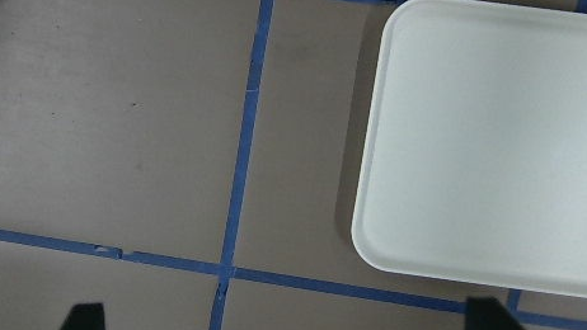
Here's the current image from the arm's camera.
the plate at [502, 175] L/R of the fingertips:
Right.
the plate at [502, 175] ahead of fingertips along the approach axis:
30 centimeters.
